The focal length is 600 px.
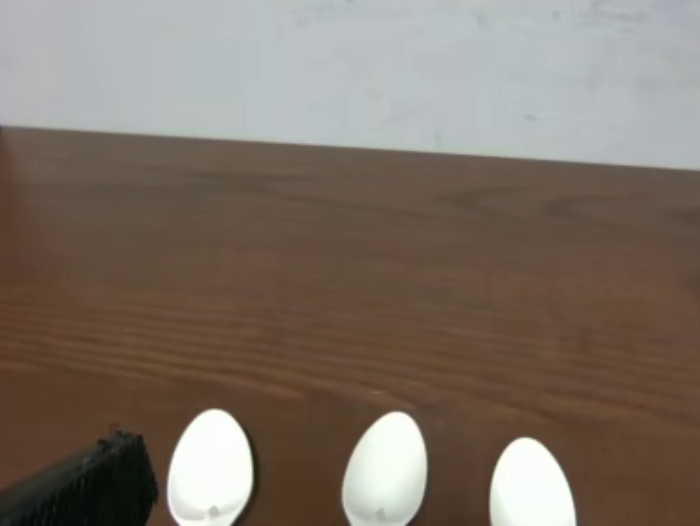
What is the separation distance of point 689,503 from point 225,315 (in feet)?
0.94

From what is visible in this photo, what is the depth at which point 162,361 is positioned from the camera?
365 mm

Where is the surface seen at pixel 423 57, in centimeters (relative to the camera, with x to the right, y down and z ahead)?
(6.9, -19.1, 55.0)

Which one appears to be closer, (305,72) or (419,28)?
(419,28)

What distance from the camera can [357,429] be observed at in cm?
31.3

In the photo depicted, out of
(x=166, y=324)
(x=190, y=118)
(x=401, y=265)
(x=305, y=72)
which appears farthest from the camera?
(x=190, y=118)

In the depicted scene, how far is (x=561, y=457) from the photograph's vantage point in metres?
0.29

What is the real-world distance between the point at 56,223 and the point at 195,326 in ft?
0.65

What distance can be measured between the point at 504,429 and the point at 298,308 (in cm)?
16.0

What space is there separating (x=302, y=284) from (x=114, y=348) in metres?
0.12

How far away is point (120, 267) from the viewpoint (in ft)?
1.49

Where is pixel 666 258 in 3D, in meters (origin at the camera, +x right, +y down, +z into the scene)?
(0.241, -0.003, 0.429)

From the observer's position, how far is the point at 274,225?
19.43 inches

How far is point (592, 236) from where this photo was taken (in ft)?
1.51

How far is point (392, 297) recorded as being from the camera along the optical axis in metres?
0.41

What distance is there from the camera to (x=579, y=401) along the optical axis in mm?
318

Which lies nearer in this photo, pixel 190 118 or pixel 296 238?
pixel 296 238

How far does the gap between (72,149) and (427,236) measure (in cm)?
39.3

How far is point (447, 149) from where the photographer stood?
59.5 centimetres

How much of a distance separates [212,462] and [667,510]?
21.3cm

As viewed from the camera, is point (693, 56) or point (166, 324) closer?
point (166, 324)

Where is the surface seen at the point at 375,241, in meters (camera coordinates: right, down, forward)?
(0.021, -0.017, 0.468)

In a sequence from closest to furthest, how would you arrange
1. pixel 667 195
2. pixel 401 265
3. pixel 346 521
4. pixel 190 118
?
pixel 346 521 < pixel 401 265 < pixel 667 195 < pixel 190 118
